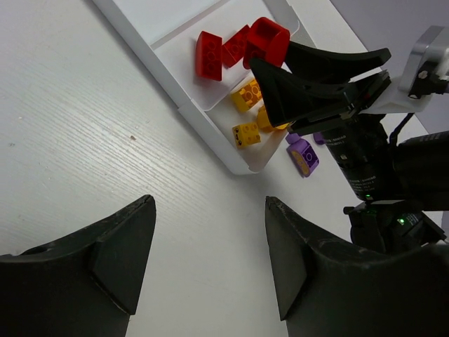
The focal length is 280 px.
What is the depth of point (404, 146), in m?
0.27
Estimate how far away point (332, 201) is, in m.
0.53
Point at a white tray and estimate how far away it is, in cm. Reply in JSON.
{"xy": [161, 29], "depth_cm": 36.3}
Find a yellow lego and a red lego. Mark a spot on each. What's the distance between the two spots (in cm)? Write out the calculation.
Yellow lego: pixel (247, 135), depth ≈ 40.0 cm
Red lego: pixel (208, 59), depth ≈ 37.1 cm
Difference across the image ≈ 11.3 cm
Depth difference = 40.0 - 37.1 = 2.9 cm
Straight-line distance = √(difference across the image² + depth difference²) = √(11.3² + 2.9²) = 11.7 cm
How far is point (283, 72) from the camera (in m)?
0.28
